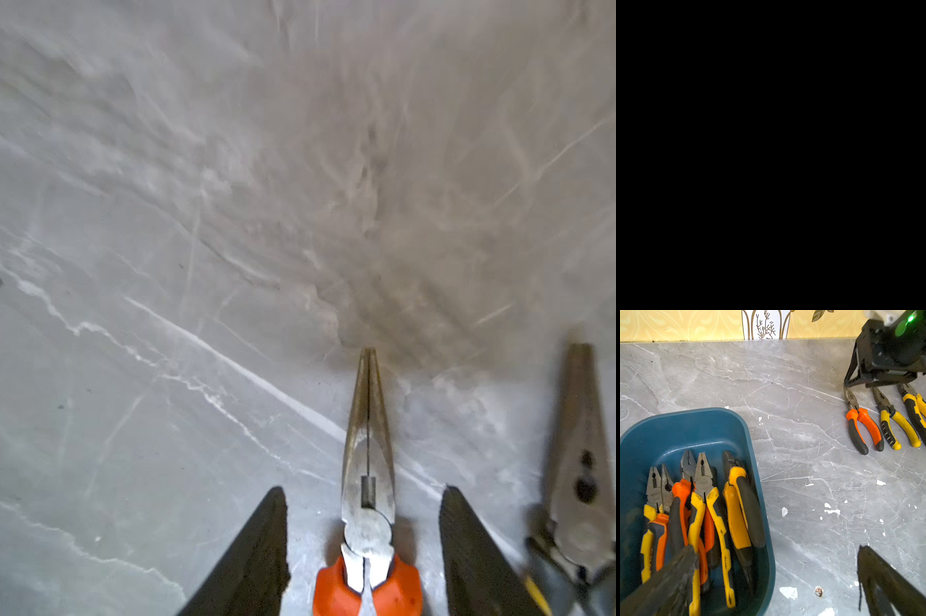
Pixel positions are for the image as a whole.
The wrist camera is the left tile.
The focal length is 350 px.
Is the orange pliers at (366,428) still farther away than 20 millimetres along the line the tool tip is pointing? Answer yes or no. Yes.
